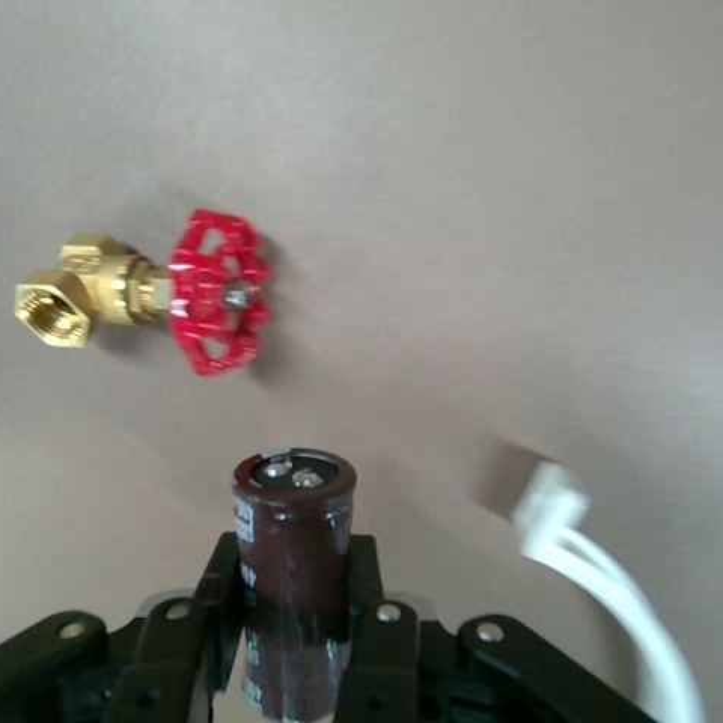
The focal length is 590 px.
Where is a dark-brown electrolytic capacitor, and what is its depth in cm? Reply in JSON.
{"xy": [294, 527], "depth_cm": 12.5}
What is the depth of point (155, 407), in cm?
22.1
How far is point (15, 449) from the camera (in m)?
0.233
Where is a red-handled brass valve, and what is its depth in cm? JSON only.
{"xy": [186, 294], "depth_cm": 16.2}
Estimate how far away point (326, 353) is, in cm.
20.9
